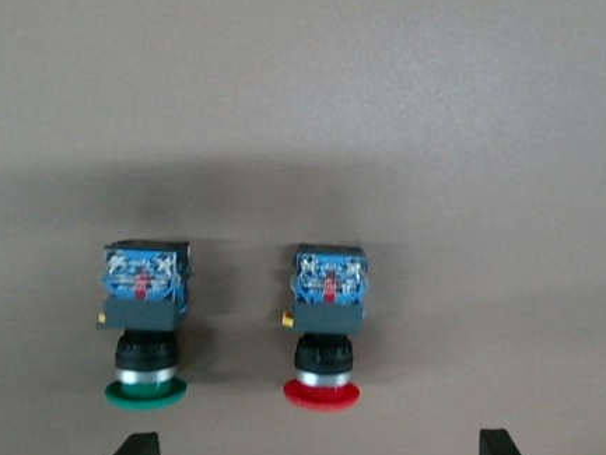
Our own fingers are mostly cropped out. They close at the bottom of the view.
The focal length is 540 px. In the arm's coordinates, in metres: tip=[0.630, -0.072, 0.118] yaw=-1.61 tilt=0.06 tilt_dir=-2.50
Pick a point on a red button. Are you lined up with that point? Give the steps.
Red button: pixel (325, 319)
Spot straight below the gripper: (323, 337)
Error right in the image ≈ 0.002 m
Error up in the image ≈ 0.009 m
Image right, in the arm's axes = (cos(yaw), sin(yaw)) = (cos(-1.61), sin(-1.61)) = (-0.039, -0.999)
Image up, in the arm's axes = (-sin(yaw), cos(yaw)) = (0.999, -0.039)
Move = error right · image right + error up · image up = 0.002 · (-0.039, -0.999) + 0.009 · (0.999, -0.039) = (0.009, -0.002) m
Target = tip + move = (0.630, -0.072) + (0.009, -0.002) = (0.639, -0.074) m
Length of the move = √(0.009² + (-0.002)²) = 0.009 m
Lined up (within 0.02 m)? 0.009 < 0.02, so yes
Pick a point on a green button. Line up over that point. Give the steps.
Green button: pixel (147, 325)
Spot straight below the gripper: (323, 337)
Error right in the image ≈ -0.081 m
Error up in the image ≈ 0.009 m
Image right, in the arm's axes = (cos(yaw), sin(yaw)) = (cos(-1.61), sin(-1.61)) = (-0.039, -0.999)
Image up, in the arm's axes = (-sin(yaw), cos(yaw)) = (0.999, -0.039)
Move = error right · image right + error up · image up = -0.081 · (-0.039, -0.999) + 0.009 · (0.999, -0.039) = (0.012, 0.081) m
Target = tip + move = (0.630, -0.072) + (0.012, 0.081) = (0.642, 0.009) m
Length of the move = √(0.012² + 0.081²) = 0.082 m
Lined up before moving (within 0.02 m)? 0.082 ≥ 0.02, so no
